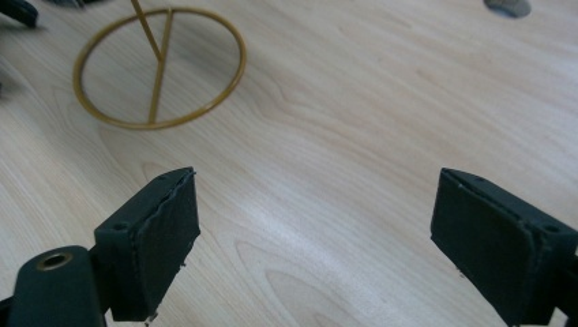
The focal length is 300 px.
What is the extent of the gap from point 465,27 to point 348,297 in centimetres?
29.5

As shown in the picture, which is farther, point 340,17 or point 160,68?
point 340,17

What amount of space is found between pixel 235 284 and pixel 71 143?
0.575 ft

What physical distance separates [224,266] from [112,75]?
208mm

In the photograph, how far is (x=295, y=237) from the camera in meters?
0.201

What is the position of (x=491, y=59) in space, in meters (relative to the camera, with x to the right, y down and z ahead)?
(0.196, -0.101, 0.284)

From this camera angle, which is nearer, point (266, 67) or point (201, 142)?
point (201, 142)

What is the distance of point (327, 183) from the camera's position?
221 millimetres

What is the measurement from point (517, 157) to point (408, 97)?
9.6 cm

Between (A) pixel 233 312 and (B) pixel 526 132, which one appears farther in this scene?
(B) pixel 526 132

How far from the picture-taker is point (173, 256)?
7.8cm

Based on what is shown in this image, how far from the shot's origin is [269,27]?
30.5 cm

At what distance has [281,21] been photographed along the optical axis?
0.310 m

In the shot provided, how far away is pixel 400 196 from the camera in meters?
0.215

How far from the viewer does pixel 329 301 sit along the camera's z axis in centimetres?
18.2

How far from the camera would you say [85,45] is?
292 mm

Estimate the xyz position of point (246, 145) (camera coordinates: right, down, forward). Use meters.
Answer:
(-0.034, -0.014, 0.237)

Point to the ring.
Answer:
[160,64]
